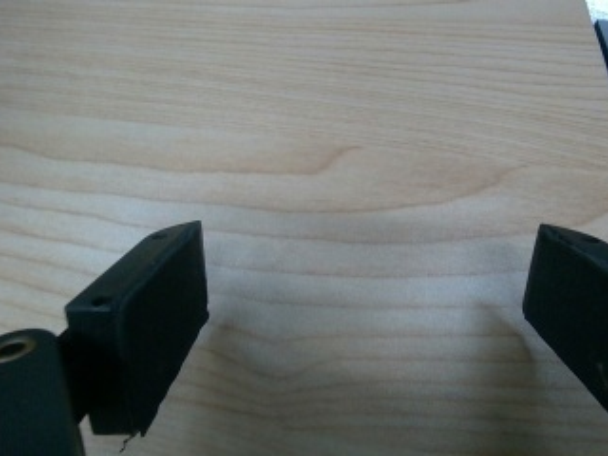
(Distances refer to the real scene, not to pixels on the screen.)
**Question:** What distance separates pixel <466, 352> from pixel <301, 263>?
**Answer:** 4.8 cm.

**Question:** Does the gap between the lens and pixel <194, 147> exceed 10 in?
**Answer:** No.

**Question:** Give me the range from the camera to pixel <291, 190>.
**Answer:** 12.8 cm.

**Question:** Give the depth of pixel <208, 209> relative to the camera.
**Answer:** 12.6 cm.

